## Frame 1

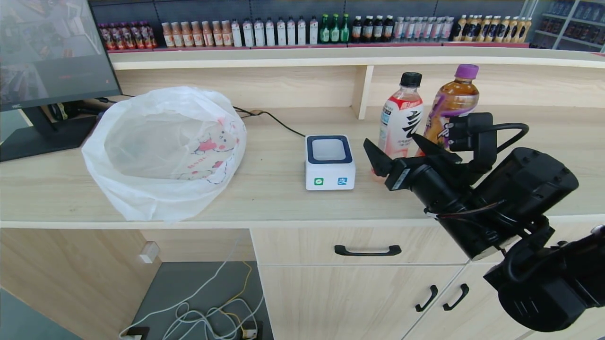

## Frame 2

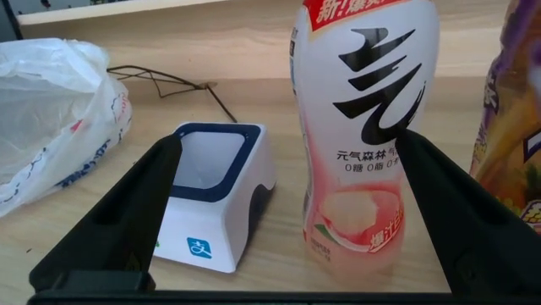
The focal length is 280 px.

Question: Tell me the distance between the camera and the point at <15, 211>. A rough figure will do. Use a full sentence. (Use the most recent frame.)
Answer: Along the camera's viewing axis, the point at <15, 211> is 12 in out.

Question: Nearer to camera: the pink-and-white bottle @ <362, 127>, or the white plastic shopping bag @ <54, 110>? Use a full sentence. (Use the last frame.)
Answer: Measured from the camera, the closer of the pink-and-white bottle @ <362, 127> and the white plastic shopping bag @ <54, 110> is the pink-and-white bottle.

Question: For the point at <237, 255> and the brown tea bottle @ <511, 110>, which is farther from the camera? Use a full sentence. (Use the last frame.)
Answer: Looking at the point at <237, 255> and the brown tea bottle @ <511, 110>, the one further back is the point at <237, 255>.

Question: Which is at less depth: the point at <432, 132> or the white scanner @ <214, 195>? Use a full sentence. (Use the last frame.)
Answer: Of the point at <432, 132> and the white scanner @ <214, 195>, the camera is closer to the white scanner @ <214, 195>.

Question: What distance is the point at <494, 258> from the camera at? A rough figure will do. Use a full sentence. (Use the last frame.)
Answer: From where the picture was taken, the point at <494, 258> is about 3 in away.

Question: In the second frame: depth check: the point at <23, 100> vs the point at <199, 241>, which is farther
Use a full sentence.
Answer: Of the point at <23, 100> and the point at <199, 241>, the one sitting further away is the point at <23, 100>.

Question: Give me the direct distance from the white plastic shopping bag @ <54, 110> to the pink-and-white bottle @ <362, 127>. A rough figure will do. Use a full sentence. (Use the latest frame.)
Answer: distance from the white plastic shopping bag @ <54, 110> to the pink-and-white bottle @ <362, 127> is roughly 21 in

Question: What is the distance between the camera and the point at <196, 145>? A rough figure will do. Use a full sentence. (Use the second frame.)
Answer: The point at <196, 145> has a depth from the camera of 9 in.

